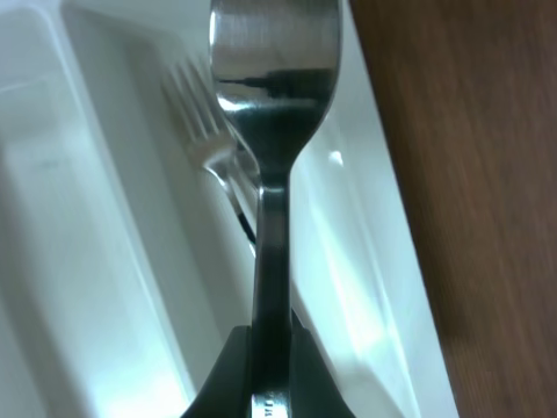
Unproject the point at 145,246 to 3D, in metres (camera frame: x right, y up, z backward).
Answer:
(-0.059, -0.017, -0.165)

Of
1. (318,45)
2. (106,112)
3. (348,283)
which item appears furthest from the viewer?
(348,283)

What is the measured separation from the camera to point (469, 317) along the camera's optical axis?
238 mm

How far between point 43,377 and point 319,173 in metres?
0.192

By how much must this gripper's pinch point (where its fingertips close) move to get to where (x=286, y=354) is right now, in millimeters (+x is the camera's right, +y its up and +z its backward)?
(4, 3, 13)

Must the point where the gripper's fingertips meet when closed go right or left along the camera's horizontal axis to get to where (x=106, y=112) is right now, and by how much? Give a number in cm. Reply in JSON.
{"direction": "left", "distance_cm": 7.4}

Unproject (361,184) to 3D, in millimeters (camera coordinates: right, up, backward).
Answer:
(38, 12, -176)

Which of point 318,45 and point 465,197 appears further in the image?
point 465,197

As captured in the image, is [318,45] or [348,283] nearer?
[318,45]

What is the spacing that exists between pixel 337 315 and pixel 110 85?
0.571 ft

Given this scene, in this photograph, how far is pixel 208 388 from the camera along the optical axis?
6.3cm

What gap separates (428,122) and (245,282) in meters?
0.143

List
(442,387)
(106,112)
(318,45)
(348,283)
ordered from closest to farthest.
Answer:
1. (318,45)
2. (106,112)
3. (442,387)
4. (348,283)

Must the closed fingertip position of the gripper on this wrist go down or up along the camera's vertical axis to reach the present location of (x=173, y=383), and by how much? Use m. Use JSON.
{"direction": "down", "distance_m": 0.067}

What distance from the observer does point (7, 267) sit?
0.648 ft

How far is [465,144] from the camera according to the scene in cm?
22.9

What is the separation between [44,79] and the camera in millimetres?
192

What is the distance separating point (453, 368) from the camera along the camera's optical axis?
0.240 meters

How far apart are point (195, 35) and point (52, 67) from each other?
0.247 ft

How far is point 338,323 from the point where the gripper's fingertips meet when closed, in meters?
0.140

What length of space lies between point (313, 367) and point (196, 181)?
5.98 inches

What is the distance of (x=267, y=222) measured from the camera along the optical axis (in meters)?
0.085

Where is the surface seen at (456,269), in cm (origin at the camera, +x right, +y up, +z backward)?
(10.9, -3.8, -23.4)

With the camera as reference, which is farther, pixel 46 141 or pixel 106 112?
pixel 46 141

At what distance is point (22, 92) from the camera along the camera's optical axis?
0.628 feet

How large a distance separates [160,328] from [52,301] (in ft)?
0.261

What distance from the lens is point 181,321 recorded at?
0.179 metres
